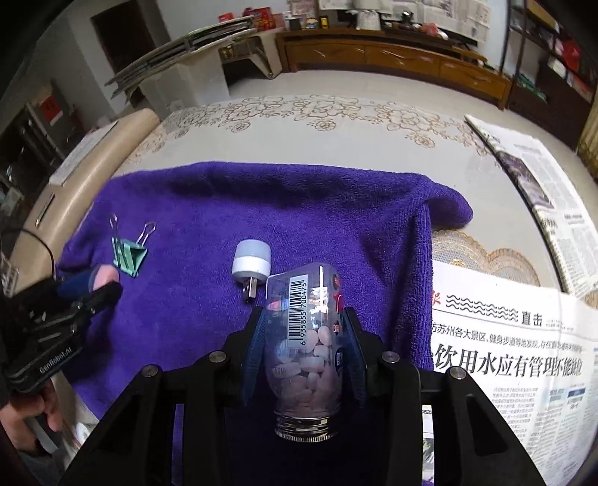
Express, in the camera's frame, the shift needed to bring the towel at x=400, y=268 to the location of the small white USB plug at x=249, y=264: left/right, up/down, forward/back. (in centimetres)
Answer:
Left by 8.4 centimetres, up by 0.2 centimetres, forward by 0.5 centimetres.
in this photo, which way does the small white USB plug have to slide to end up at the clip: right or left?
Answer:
Left.
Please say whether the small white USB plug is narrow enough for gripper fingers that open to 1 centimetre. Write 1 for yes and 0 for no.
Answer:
0
